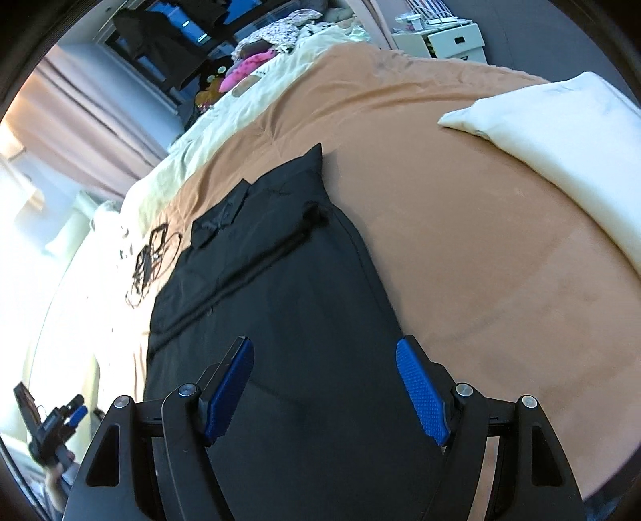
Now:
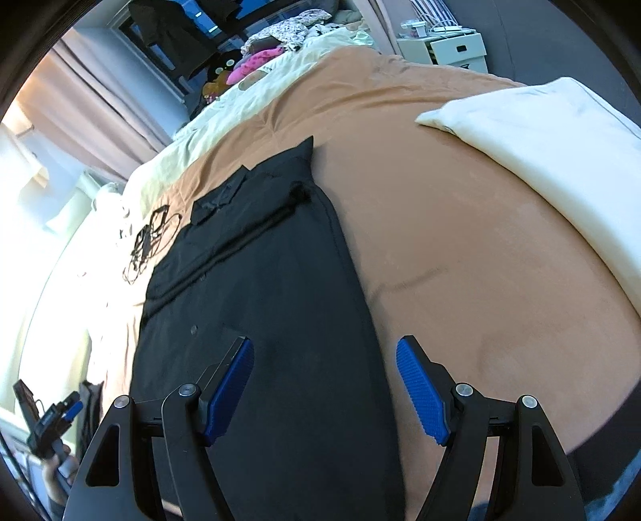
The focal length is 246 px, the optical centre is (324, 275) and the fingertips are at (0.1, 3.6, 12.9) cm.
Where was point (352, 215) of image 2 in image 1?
[382, 242]
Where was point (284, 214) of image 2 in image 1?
[298, 240]
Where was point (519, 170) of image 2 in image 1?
[567, 185]
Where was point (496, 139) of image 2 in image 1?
[540, 147]
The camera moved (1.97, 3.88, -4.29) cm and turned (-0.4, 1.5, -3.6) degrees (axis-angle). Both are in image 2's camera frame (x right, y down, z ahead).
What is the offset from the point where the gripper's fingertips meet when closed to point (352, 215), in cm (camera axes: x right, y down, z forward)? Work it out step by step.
In image 1: (382, 242)
Lens distortion: small
Corrected for the turn = (382, 242) rotated by (0.4, -1.5, 3.6) degrees = (377, 244)
Shift in y = 244 - 215 = 29 px
Pixels from centre = 244 - 275 = -31 px
Depth = (focal length * move down - pixels from centre * move ahead) / shift = (246 * 3.88 - (-31) * (-4.29)) / 29 = (954.48 - 132.99) / 29 = 821.49 / 29 = 28.3 cm
Right of the camera ≈ 3.3 cm
Down from the camera ≈ -7.1 cm
From the fingertips = (right, down, depth) - fingertips = (3.3, -7.1, 28.3) - (0.1, 3.6, 12.9) = (3.2, -10.7, 15.4) cm
Between the fingers? no
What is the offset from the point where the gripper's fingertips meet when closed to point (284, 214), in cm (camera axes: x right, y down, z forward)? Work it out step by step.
In image 1: (298, 240)
Lens distortion: too large to triangulate
Estimated depth ≈ 33.0 cm
Right of the camera ≈ -5.5 cm
Down from the camera ≈ -8.5 cm
From the fingertips = (right, down, depth) - fingertips = (-5.5, -8.5, 33.0) - (0.1, 3.6, 12.9) = (-5.6, -12.1, 20.1) cm
Between the fingers? no
